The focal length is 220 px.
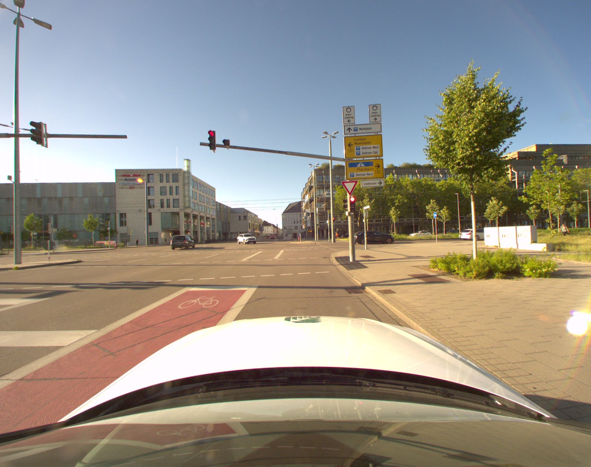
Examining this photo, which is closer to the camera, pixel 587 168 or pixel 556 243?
pixel 556 243

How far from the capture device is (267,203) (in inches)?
1457

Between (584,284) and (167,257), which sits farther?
(167,257)

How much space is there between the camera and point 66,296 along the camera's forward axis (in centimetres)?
565

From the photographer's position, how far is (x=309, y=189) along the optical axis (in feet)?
221

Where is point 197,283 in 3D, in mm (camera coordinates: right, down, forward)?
(-3209, 1591, 6934)

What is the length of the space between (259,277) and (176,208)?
63.5 metres

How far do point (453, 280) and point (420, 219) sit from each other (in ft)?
235

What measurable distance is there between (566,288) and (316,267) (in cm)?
696

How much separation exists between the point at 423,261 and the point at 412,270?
8.27 ft

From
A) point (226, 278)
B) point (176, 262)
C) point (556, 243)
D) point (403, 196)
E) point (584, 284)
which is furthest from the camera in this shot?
point (403, 196)

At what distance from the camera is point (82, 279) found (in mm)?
7982

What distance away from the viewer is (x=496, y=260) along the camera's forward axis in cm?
649

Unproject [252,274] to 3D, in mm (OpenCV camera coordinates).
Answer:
(-1770, 1580, 8383)

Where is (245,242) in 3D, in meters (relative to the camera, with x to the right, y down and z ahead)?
(-8.27, 1.50, 33.67)

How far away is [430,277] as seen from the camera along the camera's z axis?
642cm

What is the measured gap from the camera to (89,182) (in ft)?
197

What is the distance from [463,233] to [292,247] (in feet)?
71.1

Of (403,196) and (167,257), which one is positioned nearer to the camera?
(167,257)

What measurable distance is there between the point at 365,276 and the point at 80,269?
41.8 ft

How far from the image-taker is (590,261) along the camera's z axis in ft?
24.1

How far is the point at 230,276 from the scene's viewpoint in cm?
806

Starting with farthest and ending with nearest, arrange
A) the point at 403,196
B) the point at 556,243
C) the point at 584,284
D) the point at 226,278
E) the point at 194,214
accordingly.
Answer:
the point at 194,214 > the point at 403,196 > the point at 556,243 > the point at 226,278 > the point at 584,284
